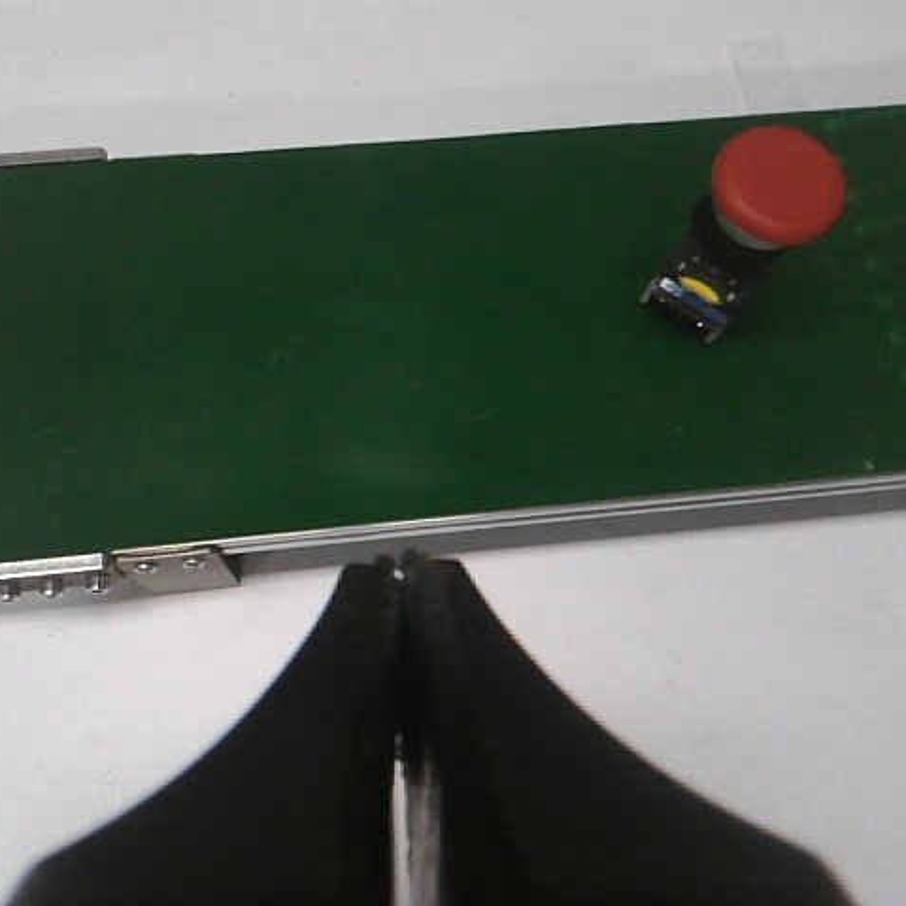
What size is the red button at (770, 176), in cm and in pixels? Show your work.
Physical span ≈ 3.7 cm
Edges: (733, 139), (825, 231)
Apparent span = √((825 − 733)² + (231 − 139)²) = 130 px
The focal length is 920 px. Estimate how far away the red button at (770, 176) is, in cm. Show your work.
Distance = focal length × physical span ÷ apparent span = 920 × 3.7 ÷ 130 = 26.2 cm
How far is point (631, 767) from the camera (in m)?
0.070
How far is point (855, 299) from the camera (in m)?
0.339
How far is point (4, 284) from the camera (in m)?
0.331
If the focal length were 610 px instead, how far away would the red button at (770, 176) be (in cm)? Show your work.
Distance = focal length × physical span ÷ apparent span = 610 × 3.7 ÷ 130 = 17.4 cm
